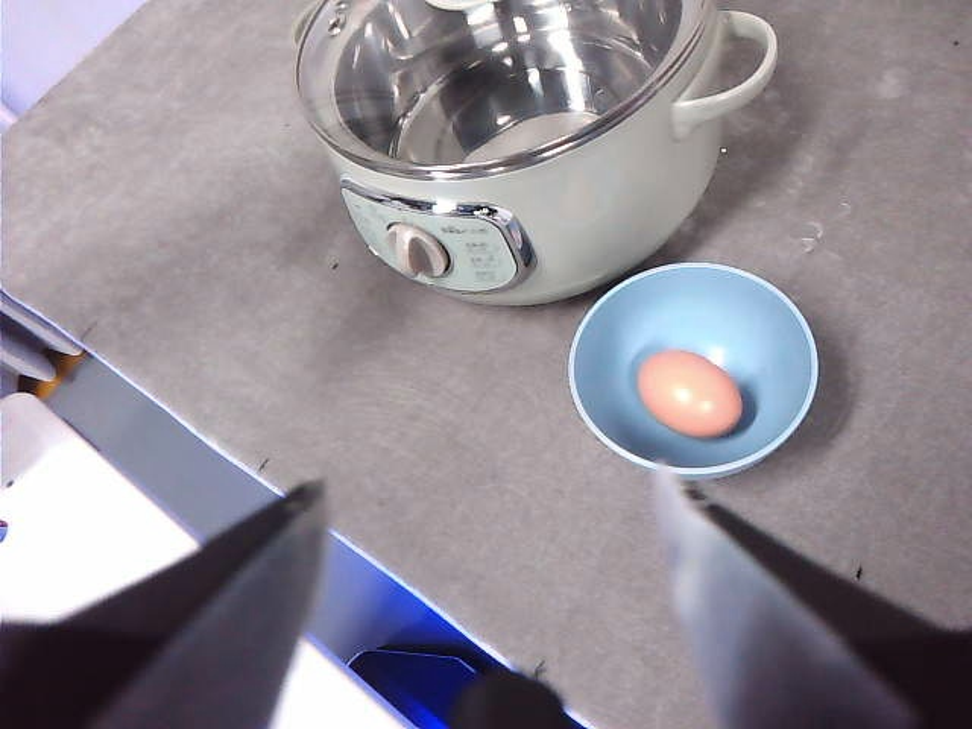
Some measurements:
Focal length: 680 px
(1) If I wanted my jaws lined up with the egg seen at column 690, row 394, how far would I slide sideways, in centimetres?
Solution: For the egg seen at column 690, row 394: 10.1 cm to the right.
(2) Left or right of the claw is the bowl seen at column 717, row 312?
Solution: Right for the bowl seen at column 717, row 312.
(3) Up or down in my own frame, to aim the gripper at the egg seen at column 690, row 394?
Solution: To aim directly at the egg seen at column 690, row 394, the end effector must shift, in its own frame, down.
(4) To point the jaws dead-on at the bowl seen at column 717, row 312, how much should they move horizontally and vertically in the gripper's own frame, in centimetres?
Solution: The alignment correction needed for the bowl seen at column 717, row 312 in the end effector's frame is 12.3 cm to the right and 4.0 cm down.
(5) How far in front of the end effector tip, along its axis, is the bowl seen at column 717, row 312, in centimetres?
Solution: Looks like 25.1 cm.
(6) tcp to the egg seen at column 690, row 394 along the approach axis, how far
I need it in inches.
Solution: 8.3 in forward.
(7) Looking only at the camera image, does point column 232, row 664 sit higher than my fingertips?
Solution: No.
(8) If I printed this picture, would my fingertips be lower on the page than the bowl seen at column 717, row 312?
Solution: Yes.
